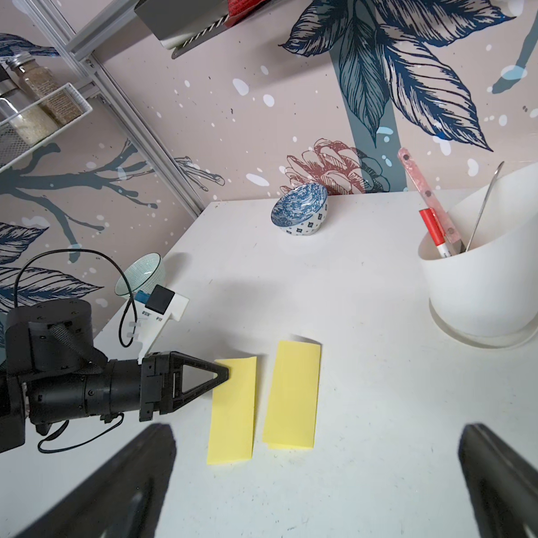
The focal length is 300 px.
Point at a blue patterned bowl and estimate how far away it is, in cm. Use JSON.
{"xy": [296, 204], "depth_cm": 62.9}
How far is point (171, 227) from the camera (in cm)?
87.9
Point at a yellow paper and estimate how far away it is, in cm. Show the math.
Pixel: (233, 395)
Edge pixels: (212, 409), (253, 412)
Apparent size = sqrt((253 - 212)^2 + (412 - 409)^2) = 41 px
True size: about 5.7 cm
Depth = focal length * true size / apparent size = 300 * 5.7 / 41 = 41.7 cm
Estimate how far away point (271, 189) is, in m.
0.756
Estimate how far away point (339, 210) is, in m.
0.611
